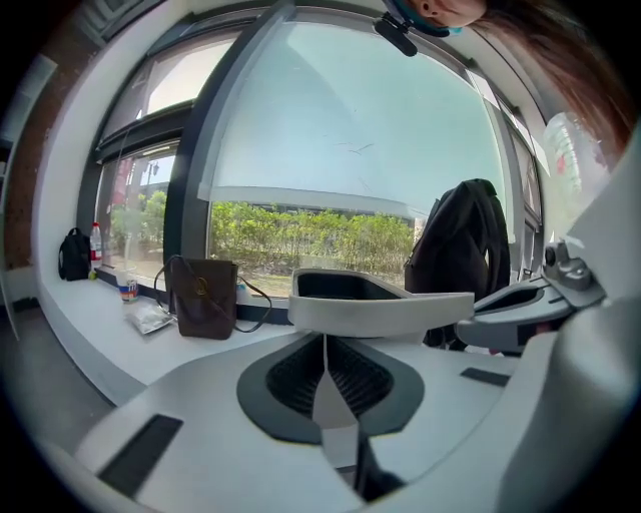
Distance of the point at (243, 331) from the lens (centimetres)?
34.6 cm.

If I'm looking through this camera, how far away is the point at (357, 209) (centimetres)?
47.7 cm.

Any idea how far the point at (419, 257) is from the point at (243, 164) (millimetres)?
590 mm.

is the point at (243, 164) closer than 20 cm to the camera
No.

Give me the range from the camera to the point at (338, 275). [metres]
0.340 m.

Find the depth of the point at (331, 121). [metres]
0.432 m.

